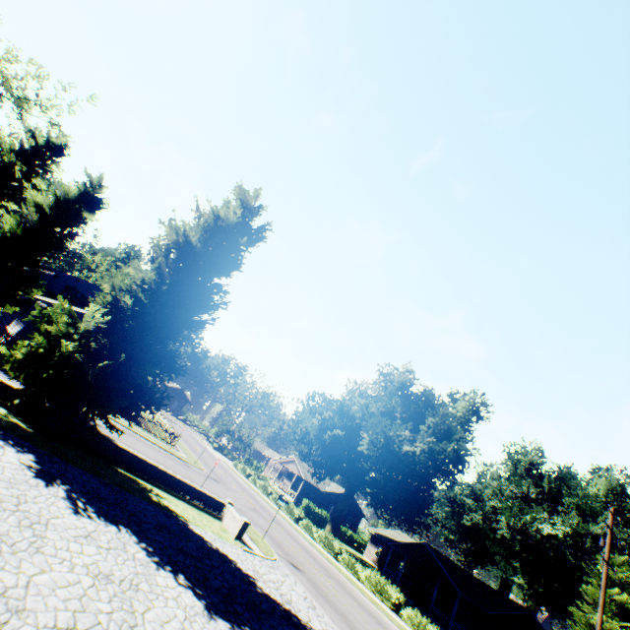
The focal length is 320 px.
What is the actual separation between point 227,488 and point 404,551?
78.5 ft

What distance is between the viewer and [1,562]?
19.6ft

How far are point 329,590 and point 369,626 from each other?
2713 mm

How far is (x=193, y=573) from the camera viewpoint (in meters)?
10.2

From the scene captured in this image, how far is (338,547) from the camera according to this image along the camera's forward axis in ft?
98.7

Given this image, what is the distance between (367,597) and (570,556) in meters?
31.0

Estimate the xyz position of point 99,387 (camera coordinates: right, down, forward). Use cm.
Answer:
(-950, 320, 1391)

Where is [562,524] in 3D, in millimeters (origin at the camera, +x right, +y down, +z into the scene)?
(30234, 25546, 38469)

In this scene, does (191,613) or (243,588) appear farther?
(243,588)

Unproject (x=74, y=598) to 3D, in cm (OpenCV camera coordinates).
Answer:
(-478, 564, 625)

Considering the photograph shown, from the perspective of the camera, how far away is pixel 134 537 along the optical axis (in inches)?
393

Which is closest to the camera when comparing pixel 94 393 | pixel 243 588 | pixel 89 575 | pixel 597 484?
pixel 89 575

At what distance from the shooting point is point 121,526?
1019 cm

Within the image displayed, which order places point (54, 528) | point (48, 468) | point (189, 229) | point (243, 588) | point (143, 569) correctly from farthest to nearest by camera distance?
point (189, 229)
point (243, 588)
point (48, 468)
point (143, 569)
point (54, 528)

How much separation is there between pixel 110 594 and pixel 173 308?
11175 mm

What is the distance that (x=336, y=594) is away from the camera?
726 inches

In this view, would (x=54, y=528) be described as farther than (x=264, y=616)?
No

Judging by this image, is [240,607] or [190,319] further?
[190,319]

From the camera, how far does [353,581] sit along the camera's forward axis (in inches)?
977

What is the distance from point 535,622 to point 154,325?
48932mm

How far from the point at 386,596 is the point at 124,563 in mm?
24201

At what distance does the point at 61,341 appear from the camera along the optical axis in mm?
12594

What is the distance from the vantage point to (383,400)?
1590 inches
